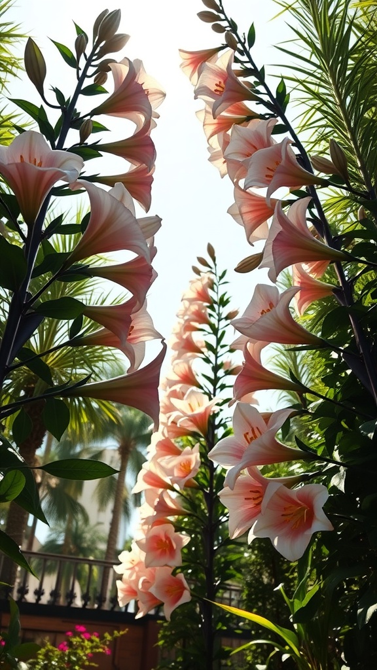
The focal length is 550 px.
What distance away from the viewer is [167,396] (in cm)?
295

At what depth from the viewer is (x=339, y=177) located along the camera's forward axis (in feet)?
5.07

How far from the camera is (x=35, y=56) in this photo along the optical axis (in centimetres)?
129

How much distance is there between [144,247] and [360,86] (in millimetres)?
1545

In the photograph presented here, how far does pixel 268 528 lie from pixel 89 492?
30.6 metres

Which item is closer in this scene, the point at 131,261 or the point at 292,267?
the point at 131,261

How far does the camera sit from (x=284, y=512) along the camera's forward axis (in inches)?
46.9

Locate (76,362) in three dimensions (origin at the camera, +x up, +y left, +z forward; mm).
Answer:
(-282, 1138, 5598)

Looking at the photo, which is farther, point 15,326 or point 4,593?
point 4,593

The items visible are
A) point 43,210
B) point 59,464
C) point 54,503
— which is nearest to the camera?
point 59,464

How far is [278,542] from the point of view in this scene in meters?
1.16

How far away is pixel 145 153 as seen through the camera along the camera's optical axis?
1409 mm

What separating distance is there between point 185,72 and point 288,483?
1.62 metres

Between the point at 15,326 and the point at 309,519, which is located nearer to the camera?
the point at 15,326

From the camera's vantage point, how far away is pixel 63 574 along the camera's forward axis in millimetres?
26328

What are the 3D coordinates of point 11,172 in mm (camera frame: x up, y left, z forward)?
(267, 291, 908)

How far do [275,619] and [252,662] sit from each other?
26cm

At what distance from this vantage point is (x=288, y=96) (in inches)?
68.1

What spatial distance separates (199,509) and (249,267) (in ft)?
6.88

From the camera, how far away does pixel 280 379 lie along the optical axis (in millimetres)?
1418

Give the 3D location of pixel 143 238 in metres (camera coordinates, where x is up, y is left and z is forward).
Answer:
(0.18, 0.08, 1.04)

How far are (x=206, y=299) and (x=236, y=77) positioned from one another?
1.76 metres

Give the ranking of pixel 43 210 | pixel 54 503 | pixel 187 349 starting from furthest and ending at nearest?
pixel 54 503
pixel 187 349
pixel 43 210
